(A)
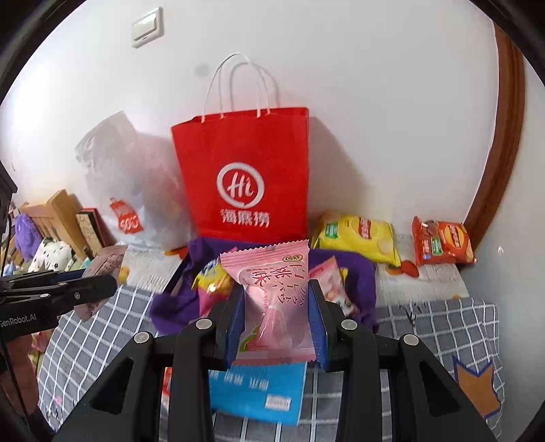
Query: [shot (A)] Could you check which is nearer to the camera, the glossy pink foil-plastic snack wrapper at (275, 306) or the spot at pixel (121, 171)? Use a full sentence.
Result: Out of the glossy pink foil-plastic snack wrapper at (275, 306) and the spot at pixel (121, 171), closest to the camera is the glossy pink foil-plastic snack wrapper at (275, 306).
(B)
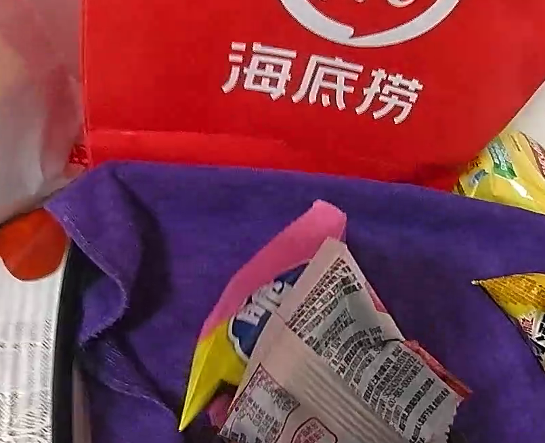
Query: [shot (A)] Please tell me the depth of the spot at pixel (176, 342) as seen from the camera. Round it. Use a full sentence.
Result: The spot at pixel (176, 342) has a depth from the camera of 0.07 m.
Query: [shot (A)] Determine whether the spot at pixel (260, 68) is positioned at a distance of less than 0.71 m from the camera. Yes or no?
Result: yes
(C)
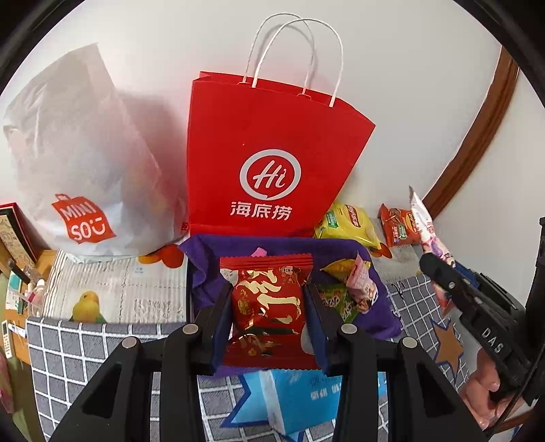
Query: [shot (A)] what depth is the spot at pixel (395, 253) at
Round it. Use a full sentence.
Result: The spot at pixel (395, 253) appears at a camera distance of 0.39 m.
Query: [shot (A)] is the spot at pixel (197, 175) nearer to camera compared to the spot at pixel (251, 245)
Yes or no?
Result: yes
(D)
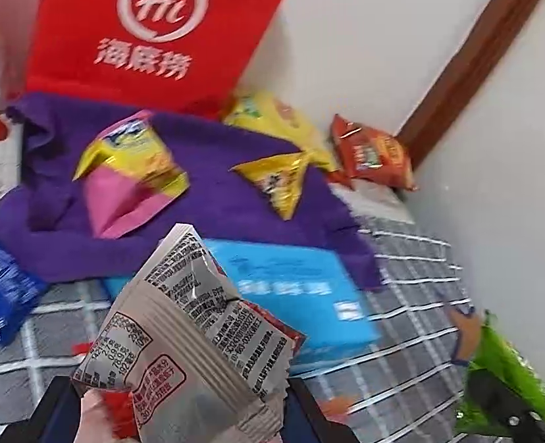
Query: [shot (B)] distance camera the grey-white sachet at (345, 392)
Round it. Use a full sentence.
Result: The camera sees the grey-white sachet at (345, 392) at a depth of 0.09 m.
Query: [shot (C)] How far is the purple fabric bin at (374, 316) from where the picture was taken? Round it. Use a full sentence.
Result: Relative to the camera, the purple fabric bin at (374, 316) sits at a depth of 0.32 m.
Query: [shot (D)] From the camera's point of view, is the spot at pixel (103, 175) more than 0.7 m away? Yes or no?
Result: no
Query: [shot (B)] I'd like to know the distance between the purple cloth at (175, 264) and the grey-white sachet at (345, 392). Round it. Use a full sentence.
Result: As the crow flies, the purple cloth at (175, 264) to the grey-white sachet at (345, 392) is 0.13 m.
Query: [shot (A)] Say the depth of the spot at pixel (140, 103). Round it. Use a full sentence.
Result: The camera depth at the spot at pixel (140, 103) is 0.34 m.
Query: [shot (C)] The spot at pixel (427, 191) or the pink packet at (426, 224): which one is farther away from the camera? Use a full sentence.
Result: Between the spot at pixel (427, 191) and the pink packet at (426, 224), the greater distance from the camera belongs to the spot at pixel (427, 191).
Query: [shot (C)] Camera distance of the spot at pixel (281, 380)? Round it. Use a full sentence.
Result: The z-distance from the camera to the spot at pixel (281, 380) is 0.19 m.
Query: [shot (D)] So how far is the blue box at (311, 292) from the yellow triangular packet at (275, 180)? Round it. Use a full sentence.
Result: The yellow triangular packet at (275, 180) lies at a distance from the blue box at (311, 292) of about 0.18 m.
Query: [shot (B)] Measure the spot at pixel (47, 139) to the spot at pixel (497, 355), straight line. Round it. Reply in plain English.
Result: Straight-line distance, the spot at pixel (47, 139) to the spot at pixel (497, 355): 0.28 m.
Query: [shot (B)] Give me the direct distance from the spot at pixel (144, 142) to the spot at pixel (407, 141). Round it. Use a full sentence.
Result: Going straight from the spot at pixel (144, 142) to the spot at pixel (407, 141) covers 0.14 m.
